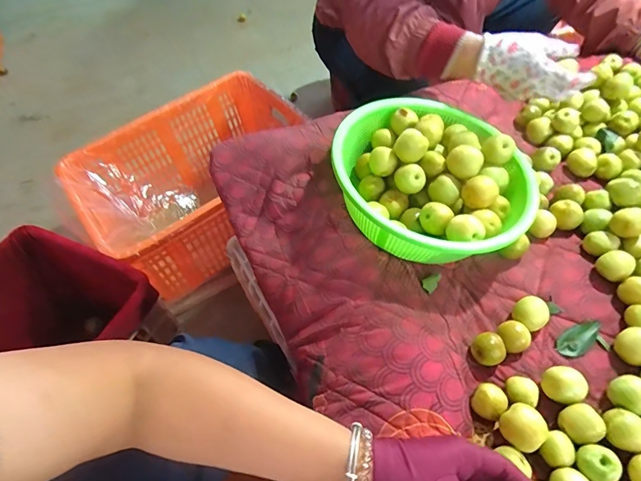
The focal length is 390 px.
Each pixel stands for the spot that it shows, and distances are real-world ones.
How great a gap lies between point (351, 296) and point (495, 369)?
0.607ft

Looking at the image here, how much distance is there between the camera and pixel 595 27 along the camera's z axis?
2.566ft

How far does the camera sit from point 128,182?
103.4cm

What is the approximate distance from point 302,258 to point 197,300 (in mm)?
557

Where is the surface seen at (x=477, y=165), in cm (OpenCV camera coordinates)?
(20.5, -9.8, 51.1)

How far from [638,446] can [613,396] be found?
0.158 ft

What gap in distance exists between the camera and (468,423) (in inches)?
16.30

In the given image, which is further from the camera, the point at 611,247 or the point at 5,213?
the point at 5,213

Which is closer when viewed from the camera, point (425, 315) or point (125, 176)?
point (425, 315)

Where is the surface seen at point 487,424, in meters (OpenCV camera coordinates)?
(0.181, 0.200, 0.425)

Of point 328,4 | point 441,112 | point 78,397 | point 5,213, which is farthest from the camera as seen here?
point 5,213

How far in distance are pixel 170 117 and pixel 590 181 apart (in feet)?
3.148

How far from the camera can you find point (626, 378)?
417mm

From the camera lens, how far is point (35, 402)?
245 millimetres

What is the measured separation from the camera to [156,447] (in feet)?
1.065

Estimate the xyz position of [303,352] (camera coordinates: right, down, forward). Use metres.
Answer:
(-0.022, 0.141, 0.492)

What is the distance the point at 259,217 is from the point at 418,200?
0.232m

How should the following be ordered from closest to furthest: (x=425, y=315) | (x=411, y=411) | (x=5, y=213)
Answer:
1. (x=411, y=411)
2. (x=425, y=315)
3. (x=5, y=213)

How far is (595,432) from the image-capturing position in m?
0.392

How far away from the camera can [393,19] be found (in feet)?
1.933

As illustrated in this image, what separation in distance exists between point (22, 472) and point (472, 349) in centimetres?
42.2

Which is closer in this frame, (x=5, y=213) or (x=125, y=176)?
(x=125, y=176)

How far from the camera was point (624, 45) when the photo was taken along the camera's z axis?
763mm
